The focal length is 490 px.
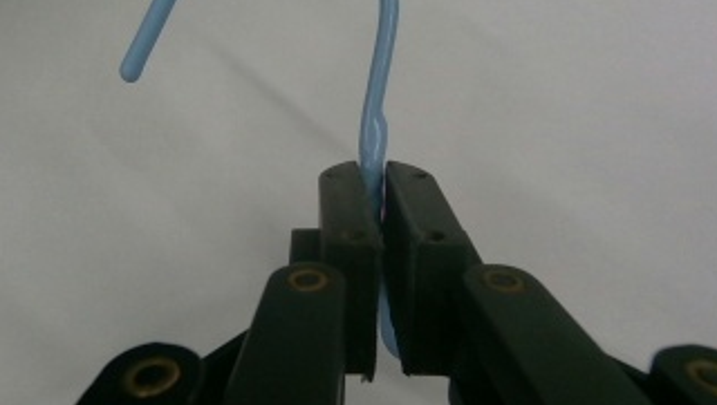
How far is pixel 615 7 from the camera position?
18.3cm

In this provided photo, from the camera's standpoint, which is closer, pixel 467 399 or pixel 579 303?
pixel 467 399

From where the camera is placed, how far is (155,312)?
0.153 meters

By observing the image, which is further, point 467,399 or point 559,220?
point 559,220

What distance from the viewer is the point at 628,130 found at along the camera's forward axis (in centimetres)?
17.3

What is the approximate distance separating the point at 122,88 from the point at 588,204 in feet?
0.546

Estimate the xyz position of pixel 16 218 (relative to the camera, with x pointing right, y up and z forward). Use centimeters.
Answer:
(-11.6, -0.5, 15.7)

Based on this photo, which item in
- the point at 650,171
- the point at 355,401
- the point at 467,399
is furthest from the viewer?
the point at 650,171

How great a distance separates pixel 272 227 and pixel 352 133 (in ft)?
0.140

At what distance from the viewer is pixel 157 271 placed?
15.5 centimetres

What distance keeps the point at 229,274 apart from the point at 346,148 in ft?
0.187

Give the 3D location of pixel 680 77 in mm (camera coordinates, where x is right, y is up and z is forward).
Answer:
(114, 45, 178)

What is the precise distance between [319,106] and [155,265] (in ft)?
0.252

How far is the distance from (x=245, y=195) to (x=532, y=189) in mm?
96

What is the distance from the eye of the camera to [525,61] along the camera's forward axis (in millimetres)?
177

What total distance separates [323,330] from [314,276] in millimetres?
13

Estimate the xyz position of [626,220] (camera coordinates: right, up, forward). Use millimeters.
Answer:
(88, -6, 166)

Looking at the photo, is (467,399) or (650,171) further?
(650,171)

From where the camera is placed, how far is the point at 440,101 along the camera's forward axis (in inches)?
6.78

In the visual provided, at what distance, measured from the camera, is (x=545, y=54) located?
17.8 cm

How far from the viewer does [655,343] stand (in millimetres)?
158

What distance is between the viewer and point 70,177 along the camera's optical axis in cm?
16.0

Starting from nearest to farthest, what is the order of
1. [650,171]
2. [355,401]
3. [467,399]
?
[467,399], [355,401], [650,171]
